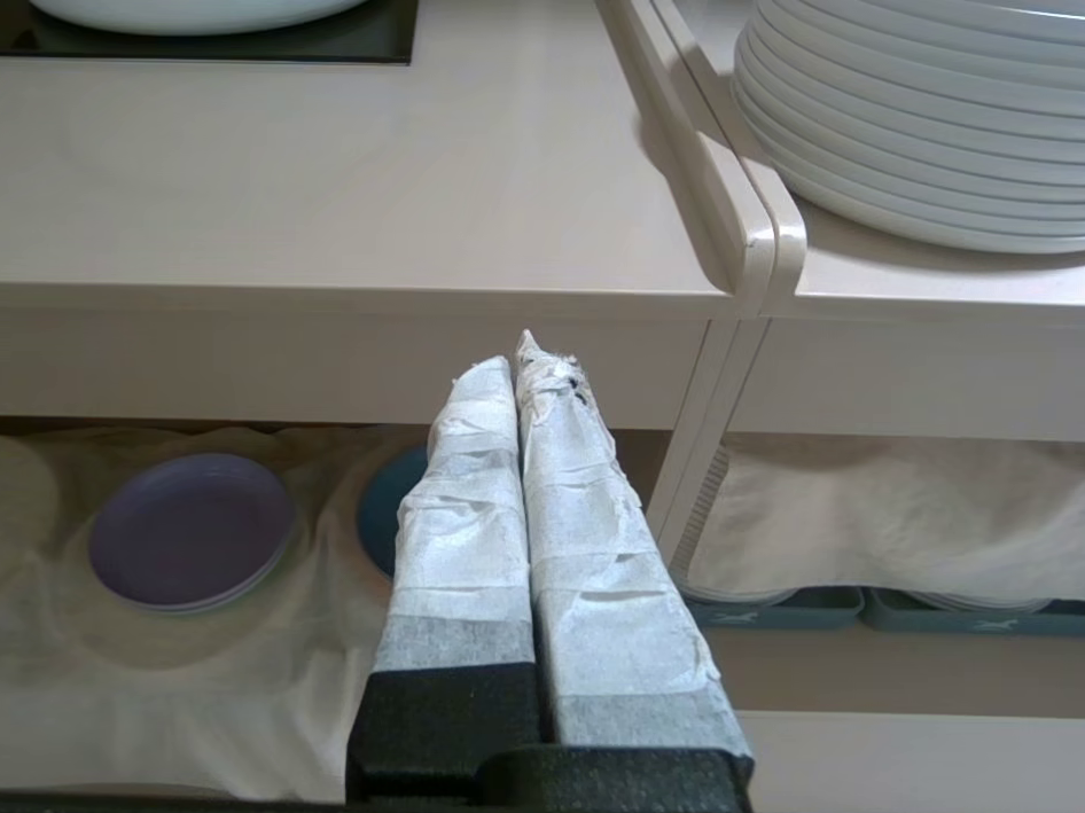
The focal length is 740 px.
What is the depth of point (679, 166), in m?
0.421
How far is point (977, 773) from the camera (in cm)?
78.4
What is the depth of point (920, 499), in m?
0.617
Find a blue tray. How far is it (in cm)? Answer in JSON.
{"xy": [896, 611], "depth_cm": 73.1}
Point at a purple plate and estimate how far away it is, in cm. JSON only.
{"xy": [193, 525], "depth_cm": 74.3}
